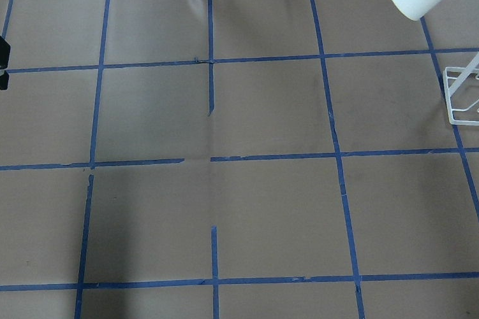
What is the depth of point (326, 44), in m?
0.985
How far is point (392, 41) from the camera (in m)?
0.979
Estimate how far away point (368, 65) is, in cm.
95.2
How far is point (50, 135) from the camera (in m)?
0.932
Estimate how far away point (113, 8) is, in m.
1.058
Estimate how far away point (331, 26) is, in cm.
100.1
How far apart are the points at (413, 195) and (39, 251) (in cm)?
70.4
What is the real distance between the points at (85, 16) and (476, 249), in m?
0.950
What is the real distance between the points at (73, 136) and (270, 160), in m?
0.408
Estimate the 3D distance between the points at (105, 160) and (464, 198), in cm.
69.0
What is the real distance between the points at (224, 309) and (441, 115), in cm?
58.1
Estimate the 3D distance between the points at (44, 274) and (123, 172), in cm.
23.7
